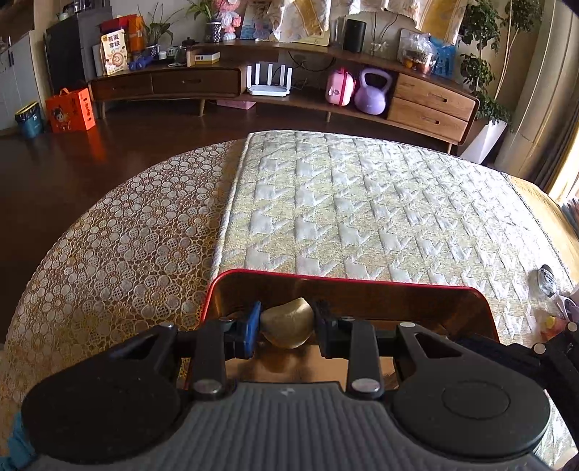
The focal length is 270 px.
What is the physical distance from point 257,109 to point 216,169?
58.91 inches

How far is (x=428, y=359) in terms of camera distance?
66 mm

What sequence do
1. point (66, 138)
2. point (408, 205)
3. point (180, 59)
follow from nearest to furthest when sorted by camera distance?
point (408, 205)
point (180, 59)
point (66, 138)

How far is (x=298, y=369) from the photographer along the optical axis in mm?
169

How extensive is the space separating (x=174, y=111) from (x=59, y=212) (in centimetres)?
101.5

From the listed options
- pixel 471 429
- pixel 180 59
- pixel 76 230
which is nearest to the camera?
pixel 471 429

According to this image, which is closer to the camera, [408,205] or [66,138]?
[408,205]

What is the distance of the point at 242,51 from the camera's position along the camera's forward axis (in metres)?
1.283

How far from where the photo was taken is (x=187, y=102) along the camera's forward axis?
1631 millimetres

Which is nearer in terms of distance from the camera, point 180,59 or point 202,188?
point 202,188

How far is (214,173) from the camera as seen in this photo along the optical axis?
0.322m

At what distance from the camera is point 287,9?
1.110 m

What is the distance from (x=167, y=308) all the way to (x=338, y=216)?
0.189 m

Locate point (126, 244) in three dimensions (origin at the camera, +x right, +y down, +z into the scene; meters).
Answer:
(-0.159, 0.002, 0.237)

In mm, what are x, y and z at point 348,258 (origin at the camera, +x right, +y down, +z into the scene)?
(56, 16, 242)

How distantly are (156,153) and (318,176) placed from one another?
1.208 m

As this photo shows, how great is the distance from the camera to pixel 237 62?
1298 mm

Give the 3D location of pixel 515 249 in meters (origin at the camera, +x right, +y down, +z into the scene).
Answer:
(0.320, 0.011, 0.277)

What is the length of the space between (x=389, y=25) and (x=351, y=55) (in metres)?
0.406

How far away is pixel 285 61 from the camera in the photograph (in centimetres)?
139.8

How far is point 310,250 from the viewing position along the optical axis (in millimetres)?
246

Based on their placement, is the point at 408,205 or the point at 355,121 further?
the point at 355,121

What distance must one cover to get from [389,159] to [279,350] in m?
0.314
